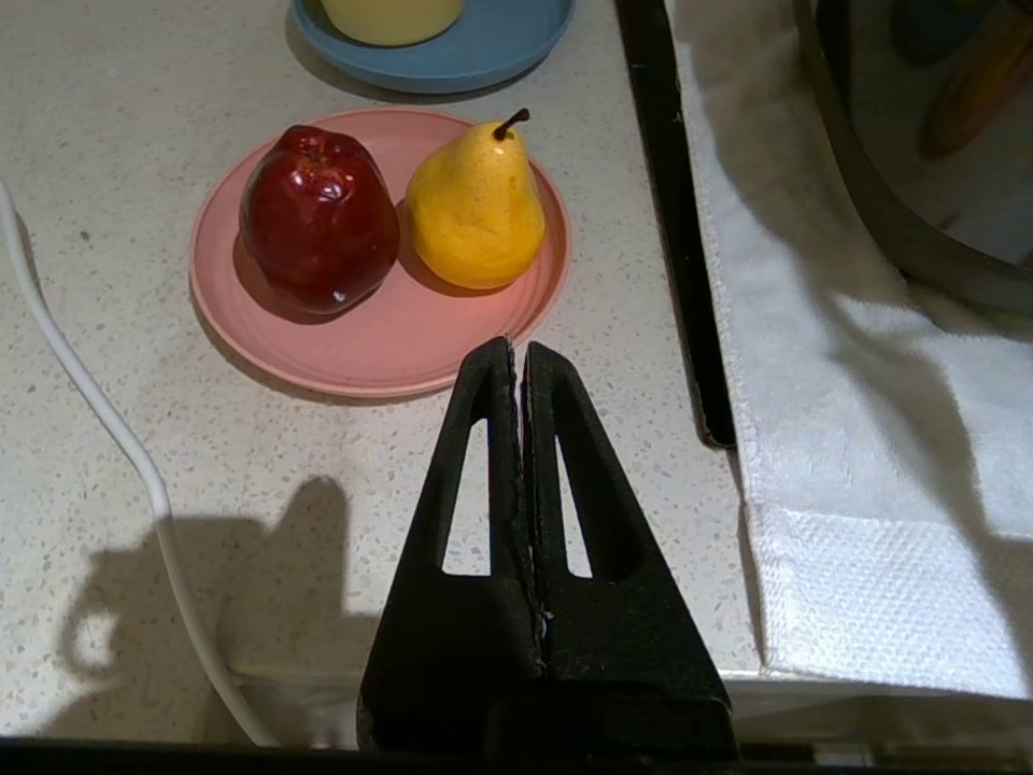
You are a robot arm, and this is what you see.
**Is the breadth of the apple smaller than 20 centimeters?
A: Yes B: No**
A: Yes

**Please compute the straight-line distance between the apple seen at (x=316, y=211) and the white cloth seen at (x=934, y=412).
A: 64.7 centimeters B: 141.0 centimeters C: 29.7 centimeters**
C: 29.7 centimeters

